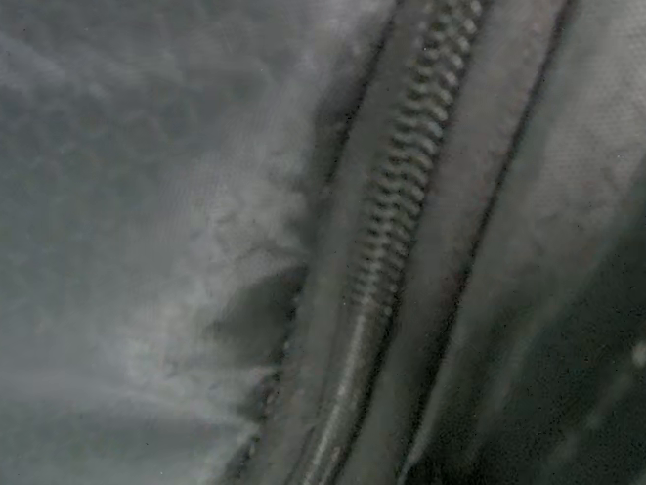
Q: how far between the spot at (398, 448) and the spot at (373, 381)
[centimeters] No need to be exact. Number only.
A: 1
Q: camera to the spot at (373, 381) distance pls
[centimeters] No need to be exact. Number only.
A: 11
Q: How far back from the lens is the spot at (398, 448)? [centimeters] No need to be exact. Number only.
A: 11
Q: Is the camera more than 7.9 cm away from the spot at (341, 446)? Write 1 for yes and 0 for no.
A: 1
